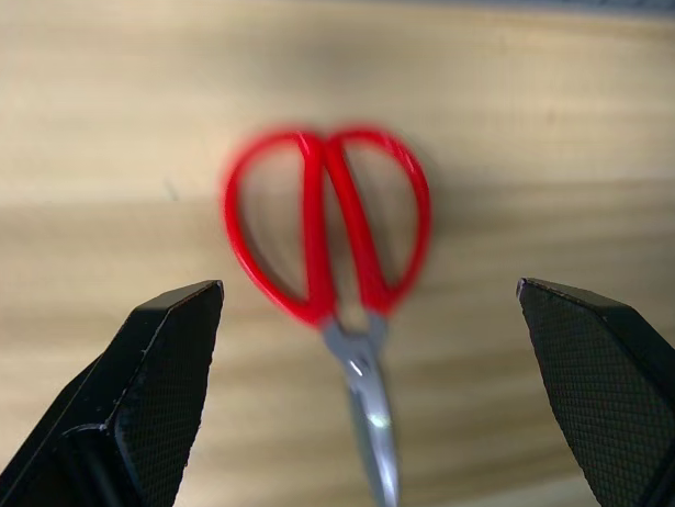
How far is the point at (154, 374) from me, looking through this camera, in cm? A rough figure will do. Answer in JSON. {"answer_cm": 7}
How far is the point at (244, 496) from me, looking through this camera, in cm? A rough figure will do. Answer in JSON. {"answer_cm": 15}
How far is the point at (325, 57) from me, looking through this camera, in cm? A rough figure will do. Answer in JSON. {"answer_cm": 21}
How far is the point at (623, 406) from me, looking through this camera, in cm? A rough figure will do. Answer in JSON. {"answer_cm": 7}
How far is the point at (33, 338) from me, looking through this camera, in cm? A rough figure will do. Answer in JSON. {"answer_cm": 15}
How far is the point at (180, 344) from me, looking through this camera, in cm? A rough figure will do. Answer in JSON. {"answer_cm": 8}
